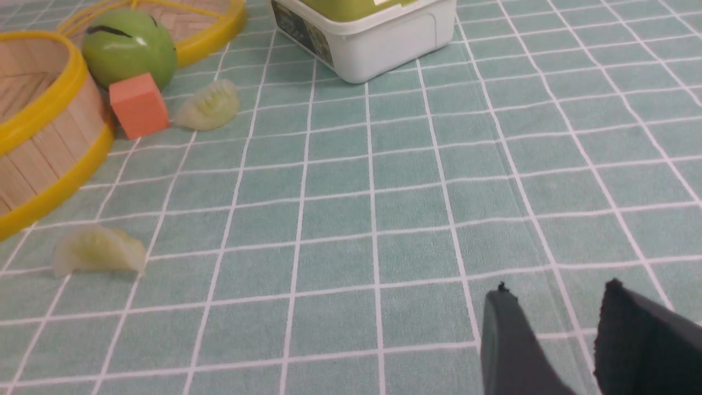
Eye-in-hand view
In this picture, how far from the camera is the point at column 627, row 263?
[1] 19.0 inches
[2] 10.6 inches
2

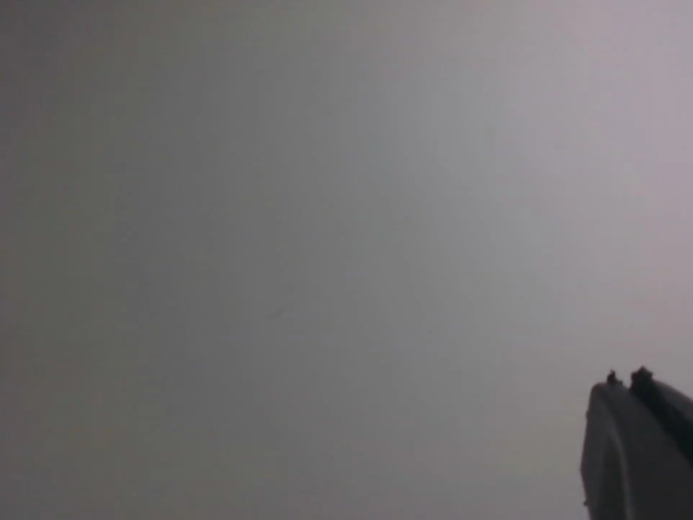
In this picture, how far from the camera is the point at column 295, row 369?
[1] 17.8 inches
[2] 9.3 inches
1

